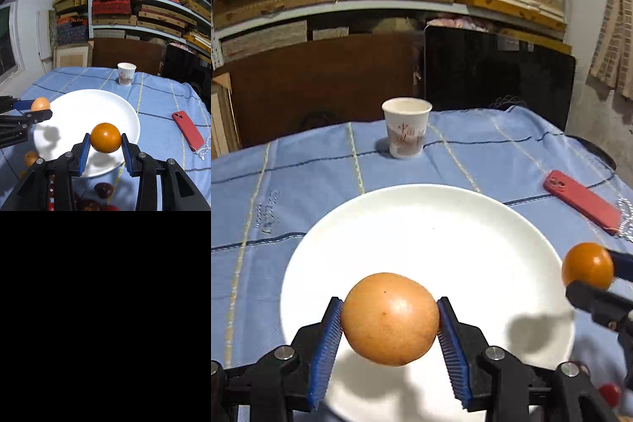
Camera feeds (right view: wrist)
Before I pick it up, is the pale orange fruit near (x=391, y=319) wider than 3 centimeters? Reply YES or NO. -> YES
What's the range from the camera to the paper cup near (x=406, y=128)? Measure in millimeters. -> 349 millimeters
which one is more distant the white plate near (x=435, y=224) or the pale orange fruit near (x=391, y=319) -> the white plate
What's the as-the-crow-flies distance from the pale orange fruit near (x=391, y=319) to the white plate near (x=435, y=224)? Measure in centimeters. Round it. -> 20 centimeters
